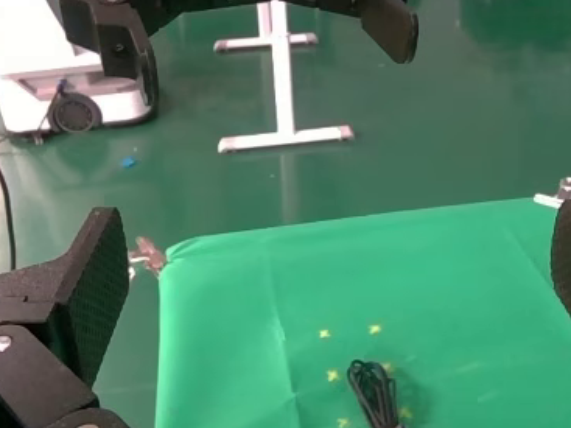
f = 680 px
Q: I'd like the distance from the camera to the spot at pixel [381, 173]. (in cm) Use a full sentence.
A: In this image, the depth of the spot at pixel [381, 173] is roughly 211.3 cm.
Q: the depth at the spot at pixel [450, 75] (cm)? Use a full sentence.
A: From where the picture was taken, the spot at pixel [450, 75] is about 263.4 cm away.
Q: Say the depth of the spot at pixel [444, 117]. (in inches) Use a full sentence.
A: The spot at pixel [444, 117] has a depth from the camera of 93.2 in.
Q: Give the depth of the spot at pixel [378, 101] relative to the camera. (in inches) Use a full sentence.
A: The distance between the lens and the spot at pixel [378, 101] is 98.0 in.
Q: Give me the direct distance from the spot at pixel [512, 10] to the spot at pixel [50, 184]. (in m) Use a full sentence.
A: Measured point to point, the spot at pixel [512, 10] and the spot at pixel [50, 184] are 2.241 m apart.
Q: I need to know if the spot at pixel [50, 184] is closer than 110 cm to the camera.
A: Nope
